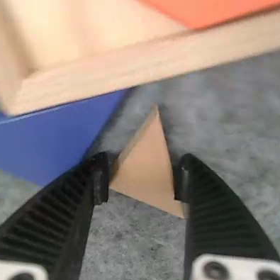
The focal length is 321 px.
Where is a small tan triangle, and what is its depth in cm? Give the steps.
Position in the image: (146, 167)
Edge pixels: (112, 179), (170, 163)
Apparent span = √((170 − 112)² + (179 − 163)²) = 60 px
True span ≈ 2.3 cm
Distance = focal length × true span ÷ apparent span = 321 × 2.3 ÷ 60 = 12.3 cm
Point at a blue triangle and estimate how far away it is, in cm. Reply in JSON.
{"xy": [32, 144], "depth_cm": 11.3}
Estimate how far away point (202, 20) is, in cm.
9.5
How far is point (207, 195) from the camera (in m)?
0.102
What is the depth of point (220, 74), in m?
0.115
